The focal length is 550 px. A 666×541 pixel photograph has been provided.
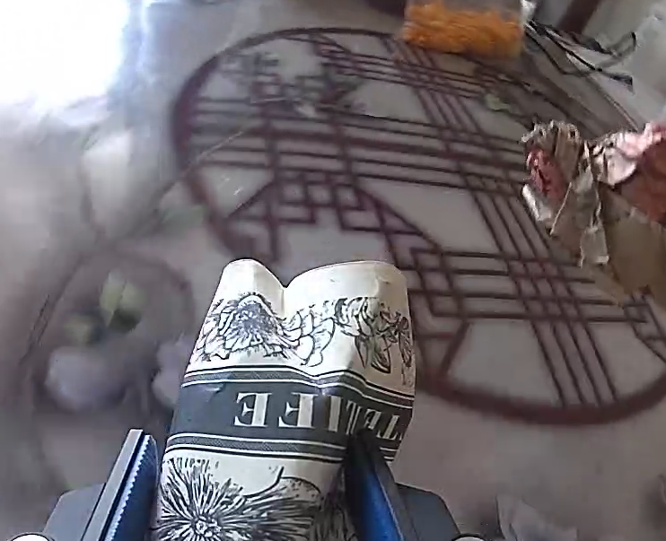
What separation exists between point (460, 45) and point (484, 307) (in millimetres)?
353

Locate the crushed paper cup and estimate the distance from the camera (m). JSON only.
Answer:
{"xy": [296, 407], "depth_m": 0.102}

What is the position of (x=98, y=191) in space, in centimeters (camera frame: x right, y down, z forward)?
(-13.0, -4.6, 28.7)

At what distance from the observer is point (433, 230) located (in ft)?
1.107

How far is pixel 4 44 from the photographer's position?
0.380 m

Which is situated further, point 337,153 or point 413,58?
point 413,58

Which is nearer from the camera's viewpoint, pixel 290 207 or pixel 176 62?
pixel 290 207

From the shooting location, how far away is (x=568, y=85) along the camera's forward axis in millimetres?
608

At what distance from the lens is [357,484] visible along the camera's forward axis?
0.100 m

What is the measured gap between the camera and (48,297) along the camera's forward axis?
0.233 metres

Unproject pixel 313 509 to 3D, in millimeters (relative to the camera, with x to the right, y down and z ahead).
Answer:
(-3, 43, 94)

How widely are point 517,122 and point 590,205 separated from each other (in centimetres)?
34.3

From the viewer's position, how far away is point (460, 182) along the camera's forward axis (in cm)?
38.3

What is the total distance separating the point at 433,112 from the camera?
0.445 meters

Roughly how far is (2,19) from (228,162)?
0.305 m

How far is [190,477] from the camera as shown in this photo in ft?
0.316

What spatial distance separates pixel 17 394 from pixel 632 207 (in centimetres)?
24.3

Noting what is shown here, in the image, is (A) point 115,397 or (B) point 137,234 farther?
(B) point 137,234
